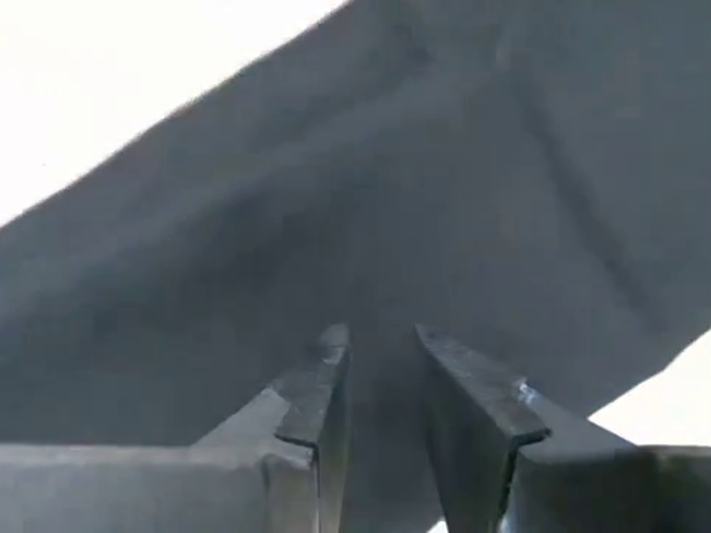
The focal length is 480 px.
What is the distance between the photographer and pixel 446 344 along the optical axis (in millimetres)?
94

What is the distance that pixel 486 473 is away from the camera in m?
0.067

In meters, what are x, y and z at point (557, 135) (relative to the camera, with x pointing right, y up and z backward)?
(0.058, 0.038, -0.142)

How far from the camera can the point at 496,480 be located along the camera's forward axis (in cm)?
6.4

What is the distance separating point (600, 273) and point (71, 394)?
14.9 cm

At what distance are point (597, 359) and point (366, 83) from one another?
0.105 metres

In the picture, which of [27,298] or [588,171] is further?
[588,171]

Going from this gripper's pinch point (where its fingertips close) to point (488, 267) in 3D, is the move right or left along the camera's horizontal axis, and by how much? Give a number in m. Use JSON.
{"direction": "right", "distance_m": 0.032}

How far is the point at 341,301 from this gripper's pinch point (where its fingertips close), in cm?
2.3

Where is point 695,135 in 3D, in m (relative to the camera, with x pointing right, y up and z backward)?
(0.103, 0.040, -0.150)

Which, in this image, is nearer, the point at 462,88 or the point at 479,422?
the point at 479,422

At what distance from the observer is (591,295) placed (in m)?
0.145

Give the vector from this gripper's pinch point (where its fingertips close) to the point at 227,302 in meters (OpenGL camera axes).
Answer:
(-0.038, 0.011, -0.011)

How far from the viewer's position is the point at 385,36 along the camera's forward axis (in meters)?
0.133

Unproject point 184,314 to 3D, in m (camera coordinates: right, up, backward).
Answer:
(-0.043, -0.012, -0.119)

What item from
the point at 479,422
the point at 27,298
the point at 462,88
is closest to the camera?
the point at 479,422

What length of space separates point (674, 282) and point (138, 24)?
17.2 cm

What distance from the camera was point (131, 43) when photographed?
0.120 m

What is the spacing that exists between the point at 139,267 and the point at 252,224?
30mm

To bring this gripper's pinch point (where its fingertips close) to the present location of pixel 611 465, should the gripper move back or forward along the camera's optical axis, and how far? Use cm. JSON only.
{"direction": "back", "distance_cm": 6.8}

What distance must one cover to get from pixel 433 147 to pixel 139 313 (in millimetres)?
89

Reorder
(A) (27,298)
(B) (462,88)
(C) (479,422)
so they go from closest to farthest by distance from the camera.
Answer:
(C) (479,422)
(A) (27,298)
(B) (462,88)

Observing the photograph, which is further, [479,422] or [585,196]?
[585,196]

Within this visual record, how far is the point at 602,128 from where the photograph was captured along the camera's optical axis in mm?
144

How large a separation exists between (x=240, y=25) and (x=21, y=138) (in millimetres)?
62

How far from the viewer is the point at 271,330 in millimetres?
123

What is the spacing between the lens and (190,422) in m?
0.119
